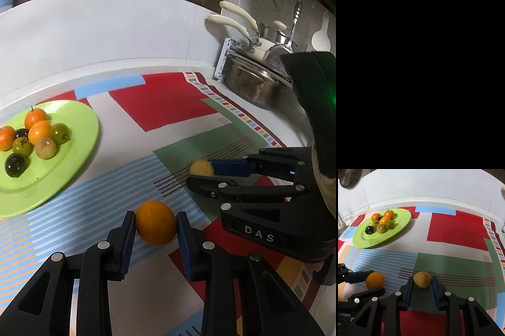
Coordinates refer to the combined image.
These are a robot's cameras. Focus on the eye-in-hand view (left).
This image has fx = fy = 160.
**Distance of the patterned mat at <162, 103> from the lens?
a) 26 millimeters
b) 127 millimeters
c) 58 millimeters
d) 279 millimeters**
d)

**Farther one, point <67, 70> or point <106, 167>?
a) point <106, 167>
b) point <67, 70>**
b)

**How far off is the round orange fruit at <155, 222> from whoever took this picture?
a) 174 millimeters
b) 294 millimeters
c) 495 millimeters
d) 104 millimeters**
d)

